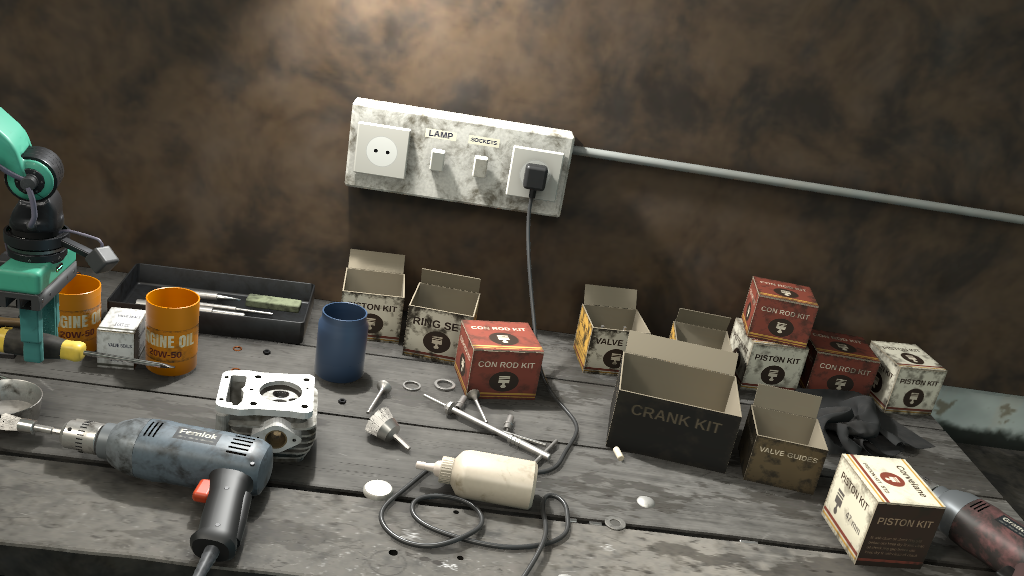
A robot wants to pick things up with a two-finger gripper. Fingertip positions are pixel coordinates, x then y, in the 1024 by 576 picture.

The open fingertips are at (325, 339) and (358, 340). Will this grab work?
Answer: No

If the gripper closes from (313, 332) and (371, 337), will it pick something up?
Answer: Yes

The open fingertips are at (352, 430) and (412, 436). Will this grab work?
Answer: Yes

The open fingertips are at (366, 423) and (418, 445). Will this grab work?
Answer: Yes

